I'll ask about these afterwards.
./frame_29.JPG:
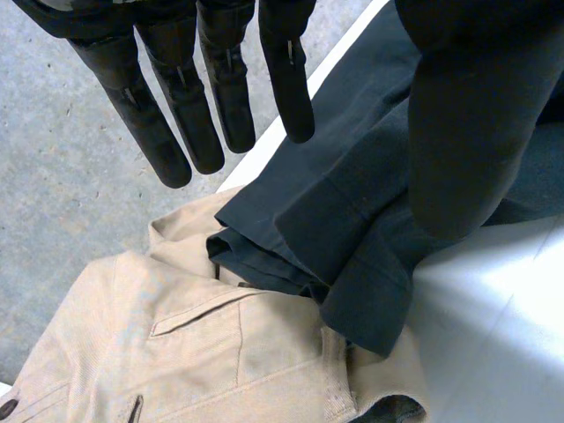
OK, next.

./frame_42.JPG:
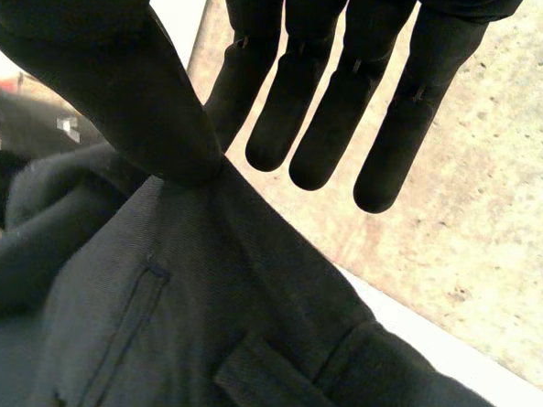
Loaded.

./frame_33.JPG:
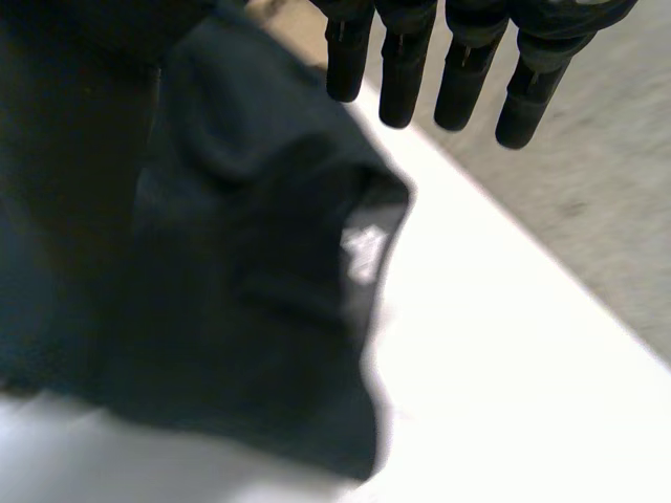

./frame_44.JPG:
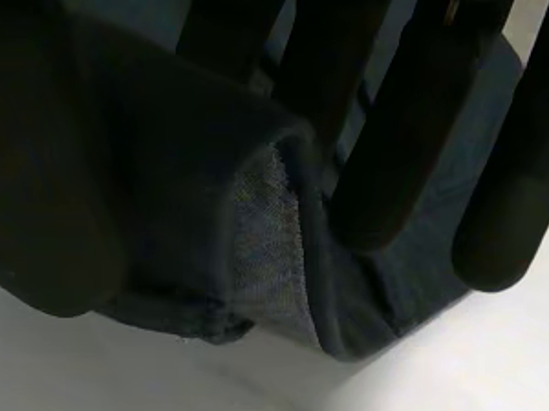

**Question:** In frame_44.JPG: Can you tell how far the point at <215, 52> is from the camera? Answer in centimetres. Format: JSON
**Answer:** {"estimate_cm": 14.0}

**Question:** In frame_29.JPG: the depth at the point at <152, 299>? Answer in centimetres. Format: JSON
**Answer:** {"estimate_cm": 25.5}

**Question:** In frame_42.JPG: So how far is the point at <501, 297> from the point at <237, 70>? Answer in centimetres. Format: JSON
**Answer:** {"estimate_cm": 62.0}

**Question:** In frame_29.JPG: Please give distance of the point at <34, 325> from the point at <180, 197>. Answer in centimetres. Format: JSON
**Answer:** {"estimate_cm": 30.7}

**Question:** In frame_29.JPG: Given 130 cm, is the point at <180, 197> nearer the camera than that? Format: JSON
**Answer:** {"estimate": true}

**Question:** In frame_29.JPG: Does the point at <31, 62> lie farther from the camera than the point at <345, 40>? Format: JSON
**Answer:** {"estimate": false}

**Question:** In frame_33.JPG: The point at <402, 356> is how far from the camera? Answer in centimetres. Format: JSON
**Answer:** {"estimate_cm": 26.7}

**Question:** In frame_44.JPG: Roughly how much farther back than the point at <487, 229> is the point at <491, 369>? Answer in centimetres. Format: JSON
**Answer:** {"estimate_cm": 12.2}

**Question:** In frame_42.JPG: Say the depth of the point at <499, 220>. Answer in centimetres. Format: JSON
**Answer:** {"estimate_cm": 57.7}

